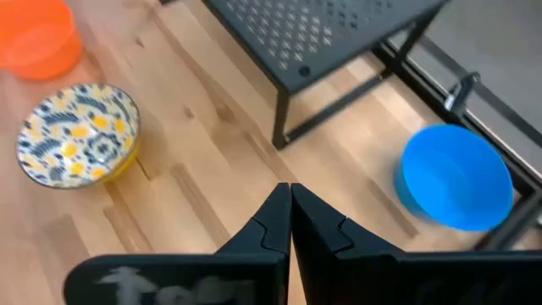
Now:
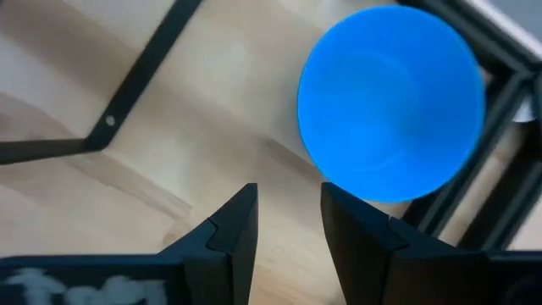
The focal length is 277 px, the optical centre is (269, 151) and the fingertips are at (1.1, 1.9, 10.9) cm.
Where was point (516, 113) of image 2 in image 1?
[537, 218]
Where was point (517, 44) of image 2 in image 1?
[531, 171]
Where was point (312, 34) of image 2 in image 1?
[407, 134]
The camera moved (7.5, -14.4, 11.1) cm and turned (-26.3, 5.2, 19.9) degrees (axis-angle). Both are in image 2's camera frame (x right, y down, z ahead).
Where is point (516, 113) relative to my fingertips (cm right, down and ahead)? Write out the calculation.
Match in image 1: (537, 218)
Lens distortion: small
Corrected for the turn = (537, 218) rotated by (26.3, -5.2, -19.9) degrees = (493, 0)
Shift in y = 0 - 113 = -113 px
Pixels from centre = 0 - 151 = -151 px
Depth = (focal length * move down - pixels from centre * move ahead) / shift = (277 * (-14.4) - (-151) * 11.1) / (-113) = (-3988.8 - (-1676.1)) / (-113) = -2312.7 / (-113) = 20.5 cm
Right of the camera: about 18.5 cm
Down from the camera: about -2.8 cm
From the fingertips = (right, down, depth) - fingertips = (18.5, -2.8, 20.5) - (1.1, 1.9, 10.9) = (17.4, -4.7, 9.6) cm
Between the fingers? no
